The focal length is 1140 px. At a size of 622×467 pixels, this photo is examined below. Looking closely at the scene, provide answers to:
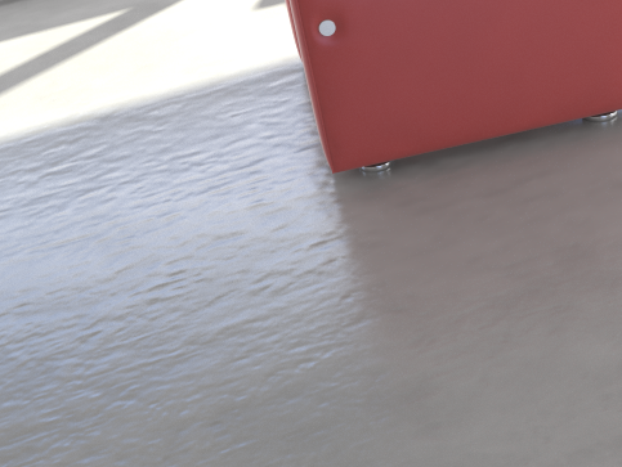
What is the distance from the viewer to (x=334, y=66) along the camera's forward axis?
3.31 metres

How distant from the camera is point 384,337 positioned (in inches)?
108

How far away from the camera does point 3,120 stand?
181 inches

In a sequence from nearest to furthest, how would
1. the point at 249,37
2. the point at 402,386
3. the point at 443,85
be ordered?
the point at 402,386 → the point at 443,85 → the point at 249,37

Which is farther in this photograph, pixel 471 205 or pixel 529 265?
pixel 471 205

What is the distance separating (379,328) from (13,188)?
1.72 m

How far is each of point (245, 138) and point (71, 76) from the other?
1.28 metres

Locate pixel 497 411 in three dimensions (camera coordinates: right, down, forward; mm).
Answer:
(395, 374, 2422)

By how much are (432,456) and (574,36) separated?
1.53 meters

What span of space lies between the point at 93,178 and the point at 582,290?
185 cm

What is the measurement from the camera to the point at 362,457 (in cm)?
239

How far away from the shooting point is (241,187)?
3.63 meters

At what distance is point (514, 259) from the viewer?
293 centimetres

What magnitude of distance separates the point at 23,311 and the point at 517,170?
1457 mm

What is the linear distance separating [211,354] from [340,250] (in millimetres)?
514

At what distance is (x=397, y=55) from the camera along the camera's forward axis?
3.30 m

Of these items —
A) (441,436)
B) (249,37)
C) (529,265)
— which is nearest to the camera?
(441,436)

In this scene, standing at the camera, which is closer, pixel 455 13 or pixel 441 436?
pixel 441 436

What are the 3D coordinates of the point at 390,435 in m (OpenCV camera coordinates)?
(0.17, 0.42, 2.43)

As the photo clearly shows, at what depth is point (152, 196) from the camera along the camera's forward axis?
3.70 m

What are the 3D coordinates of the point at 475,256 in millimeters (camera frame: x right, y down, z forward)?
(431, 61, 2976)

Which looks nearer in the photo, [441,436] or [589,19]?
[441,436]

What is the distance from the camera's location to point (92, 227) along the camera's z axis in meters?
3.59
